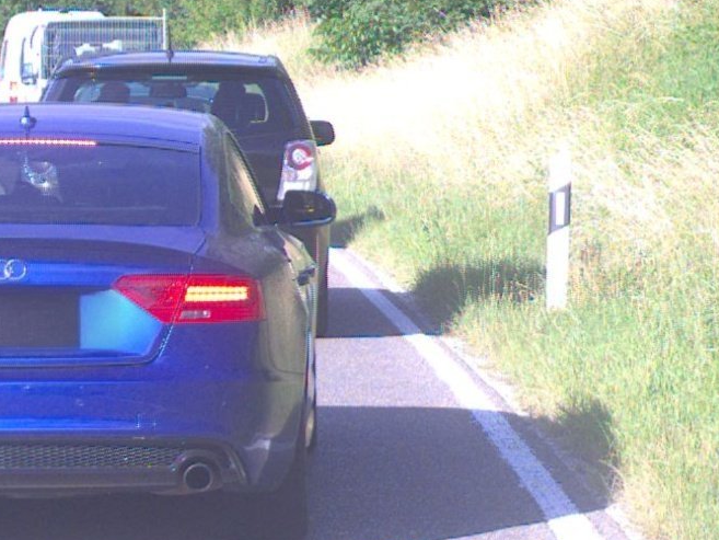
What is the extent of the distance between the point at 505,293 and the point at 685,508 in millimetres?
10168

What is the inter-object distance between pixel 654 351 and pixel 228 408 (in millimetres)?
6866

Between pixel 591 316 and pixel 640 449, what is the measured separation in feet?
20.9

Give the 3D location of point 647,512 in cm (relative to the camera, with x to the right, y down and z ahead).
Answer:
(100, 83, 1297)

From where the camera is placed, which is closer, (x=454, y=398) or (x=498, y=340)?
(x=454, y=398)

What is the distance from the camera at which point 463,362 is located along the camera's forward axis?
19.5 m

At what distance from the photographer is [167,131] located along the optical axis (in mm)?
12119

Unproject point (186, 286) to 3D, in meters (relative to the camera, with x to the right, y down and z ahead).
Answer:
(-0.51, 0.05, 10.97)

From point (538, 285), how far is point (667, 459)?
983 cm

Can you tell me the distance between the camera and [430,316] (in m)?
23.0

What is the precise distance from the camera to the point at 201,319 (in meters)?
11.0

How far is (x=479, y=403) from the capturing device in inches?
670

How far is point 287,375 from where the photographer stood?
11.1 meters

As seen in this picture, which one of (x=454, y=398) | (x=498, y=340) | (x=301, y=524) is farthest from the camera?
(x=498, y=340)

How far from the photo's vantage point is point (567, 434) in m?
15.7

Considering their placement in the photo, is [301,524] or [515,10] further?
[515,10]

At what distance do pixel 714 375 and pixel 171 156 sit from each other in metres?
4.56

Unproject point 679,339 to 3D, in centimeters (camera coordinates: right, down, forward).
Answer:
(151, 32, 1773)

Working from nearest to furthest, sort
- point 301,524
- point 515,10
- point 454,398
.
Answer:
point 301,524
point 454,398
point 515,10

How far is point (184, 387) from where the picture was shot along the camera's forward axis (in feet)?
35.7

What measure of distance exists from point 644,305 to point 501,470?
6521 mm

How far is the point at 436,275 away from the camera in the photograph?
88.5 feet
